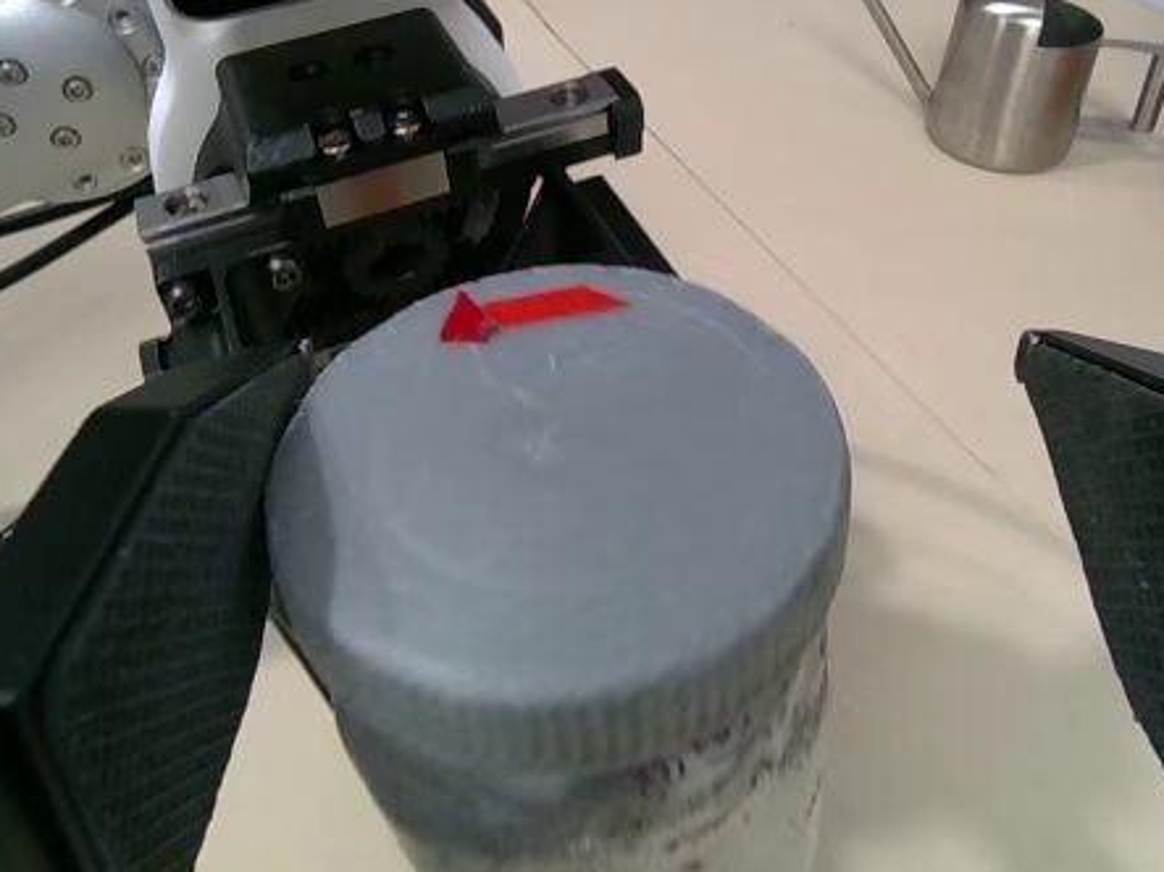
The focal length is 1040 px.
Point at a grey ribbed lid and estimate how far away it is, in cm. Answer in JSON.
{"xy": [558, 539], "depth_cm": 7.9}
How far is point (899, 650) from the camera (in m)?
0.306
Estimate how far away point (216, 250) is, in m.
0.141
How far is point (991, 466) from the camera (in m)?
0.364
